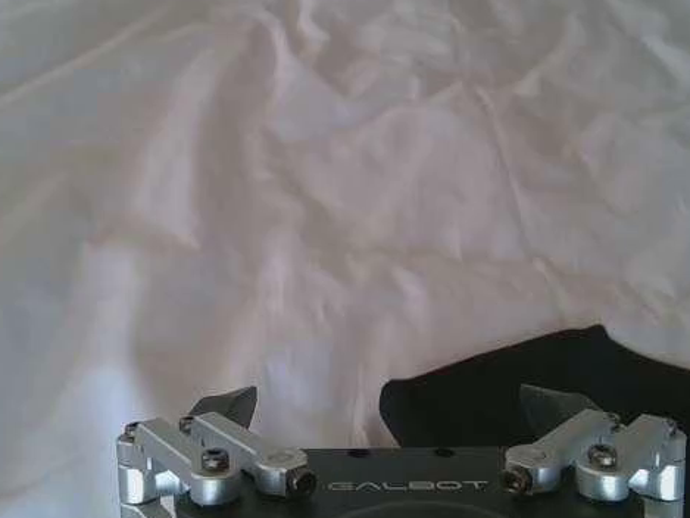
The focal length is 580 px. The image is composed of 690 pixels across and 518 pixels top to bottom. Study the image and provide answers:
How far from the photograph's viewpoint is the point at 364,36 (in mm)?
638

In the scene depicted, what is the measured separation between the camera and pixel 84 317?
28.9 cm

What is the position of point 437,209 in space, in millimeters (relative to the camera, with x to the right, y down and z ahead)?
(70, -37, 437)

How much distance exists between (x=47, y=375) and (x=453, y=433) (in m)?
0.191

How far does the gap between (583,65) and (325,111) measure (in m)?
0.424

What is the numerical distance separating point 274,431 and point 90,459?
0.256 ft

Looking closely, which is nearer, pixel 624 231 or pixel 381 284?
pixel 381 284

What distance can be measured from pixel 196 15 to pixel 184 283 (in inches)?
14.15

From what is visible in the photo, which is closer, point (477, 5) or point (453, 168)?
point (453, 168)

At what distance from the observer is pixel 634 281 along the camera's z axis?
428mm

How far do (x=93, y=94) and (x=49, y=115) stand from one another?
0.043 metres

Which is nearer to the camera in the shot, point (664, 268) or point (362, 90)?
point (664, 268)

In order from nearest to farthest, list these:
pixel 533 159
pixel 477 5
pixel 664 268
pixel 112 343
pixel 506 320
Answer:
pixel 112 343
pixel 506 320
pixel 664 268
pixel 533 159
pixel 477 5

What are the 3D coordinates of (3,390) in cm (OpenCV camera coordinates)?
(-14.7, 5.7, 25.1)

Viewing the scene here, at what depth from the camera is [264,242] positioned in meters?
0.371

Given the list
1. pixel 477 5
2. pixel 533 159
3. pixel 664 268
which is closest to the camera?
pixel 664 268

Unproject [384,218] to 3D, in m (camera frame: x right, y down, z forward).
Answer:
(0.029, -0.029, 0.422)

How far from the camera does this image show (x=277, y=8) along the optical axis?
64.6 centimetres

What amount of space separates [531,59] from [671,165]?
22.7cm

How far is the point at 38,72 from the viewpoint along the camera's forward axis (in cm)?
41.9

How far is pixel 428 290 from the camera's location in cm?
36.4

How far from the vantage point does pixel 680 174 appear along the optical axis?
1.871 ft

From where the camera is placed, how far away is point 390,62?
0.595 metres
